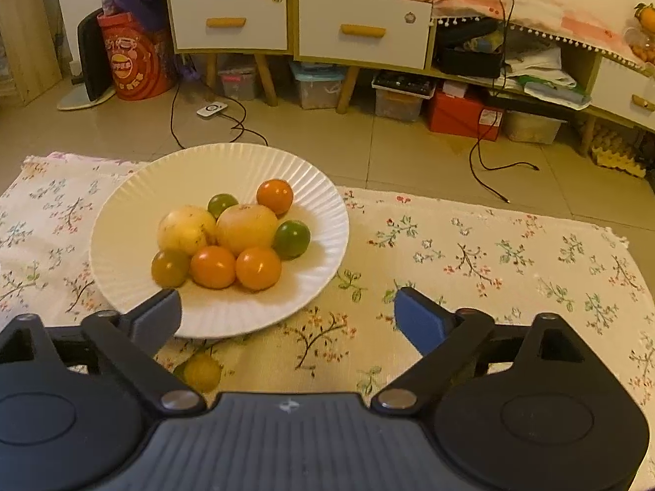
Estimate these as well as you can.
1. How far is the green tomato at (x=292, y=238) away from the floral cloth at (x=514, y=267) (cm)? Return JSON.
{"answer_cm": 20.8}
2. Do you know how wide the green tomato at (x=292, y=238) is (cm)? Return JSON.
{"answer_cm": 2.7}
